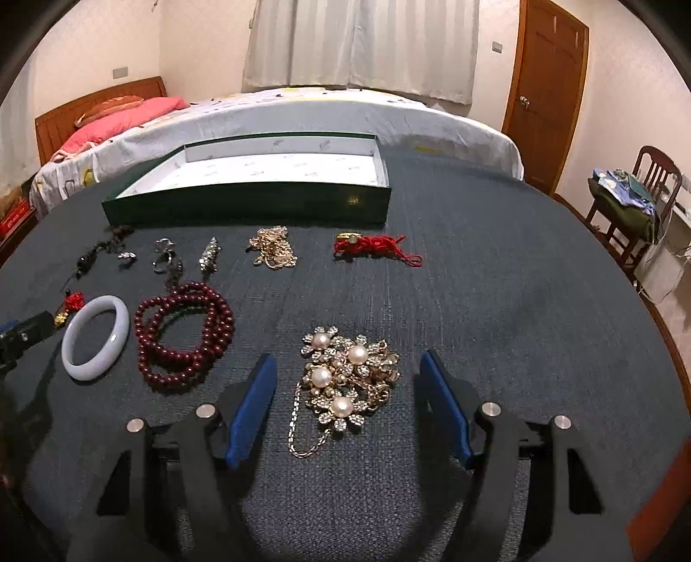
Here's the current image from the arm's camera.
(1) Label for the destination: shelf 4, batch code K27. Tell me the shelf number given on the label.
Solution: The label gives shelf 4.
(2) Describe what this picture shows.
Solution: A gripper is positioned over a dark cloth-covered table with several pieces of jewelry and an open box on it, in a bedroom.
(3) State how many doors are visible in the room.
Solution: One door
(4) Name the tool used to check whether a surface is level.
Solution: A spirit level
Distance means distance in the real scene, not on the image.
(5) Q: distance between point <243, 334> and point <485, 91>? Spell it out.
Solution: two thousand two hundred ninety-five millimetres
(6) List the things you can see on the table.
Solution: There is a flower-shaped piece with pearls, a dark red bead bracelet, a pale bangle, a gold-coloured chain, a red cord piece, a few small trinkets and an open green box.
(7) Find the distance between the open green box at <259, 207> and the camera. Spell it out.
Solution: two hundred eleven millimetres
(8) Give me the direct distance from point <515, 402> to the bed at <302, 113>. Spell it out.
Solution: six hundred forty-one millimetres
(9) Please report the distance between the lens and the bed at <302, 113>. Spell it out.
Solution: five hundred three millimetres
